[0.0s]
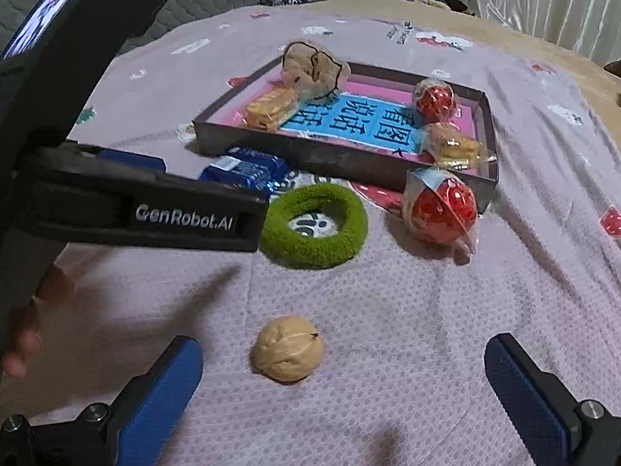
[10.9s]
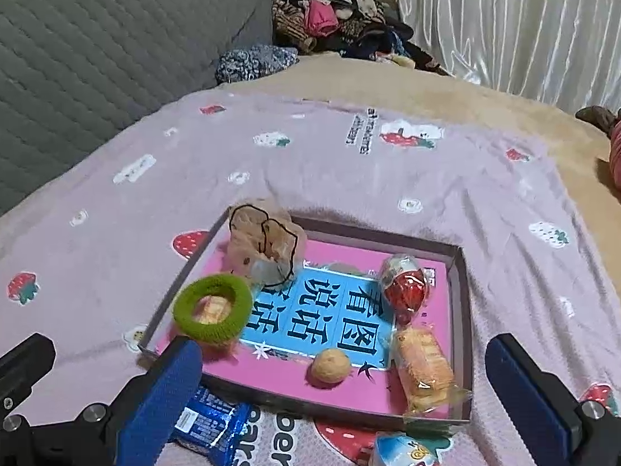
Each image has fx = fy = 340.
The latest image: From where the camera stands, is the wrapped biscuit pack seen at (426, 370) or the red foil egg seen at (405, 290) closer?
the wrapped biscuit pack
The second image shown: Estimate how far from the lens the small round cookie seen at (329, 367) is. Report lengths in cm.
27.6 cm
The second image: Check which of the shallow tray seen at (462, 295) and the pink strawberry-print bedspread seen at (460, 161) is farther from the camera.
the pink strawberry-print bedspread
